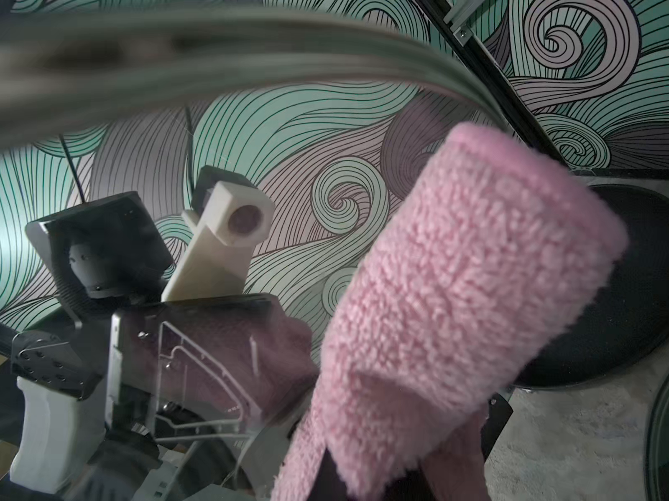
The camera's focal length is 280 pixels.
Query: How much distance separates the camera from pixel (458, 345), in inches?
Result: Roughly 2.3 inches from the viewpoint.
Query: Distance of pixel (664, 456) from the lens, in inches?
Result: It's about 7.4 inches away.
Query: Estimate depth: pixel (397, 231). Give it in inches.
Result: Depth: 2.5 inches.
Query: As seen in the photo, which lies farther from the camera: pixel (178, 432) or pixel (199, 161)?
Result: Pixel (199, 161) is farther.
Query: Is it the case that pixel (294, 303) is closer to the camera than pixel (606, 479)? Answer yes or no.
Result: No
Query: Please estimate how far pixel (606, 479) lies from pixel (458, 345). Give it in inches.
Result: My estimate is 15.2 inches.
Query: Pixel (397, 231) is how far from pixel (178, 432), in inches?
Result: Roughly 6.5 inches in a straight line.
